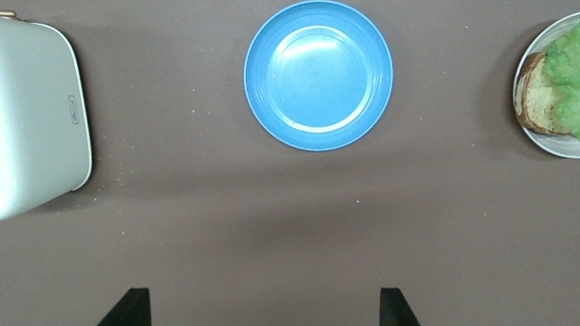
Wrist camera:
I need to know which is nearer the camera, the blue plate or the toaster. the toaster
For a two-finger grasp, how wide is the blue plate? ~19.8 cm
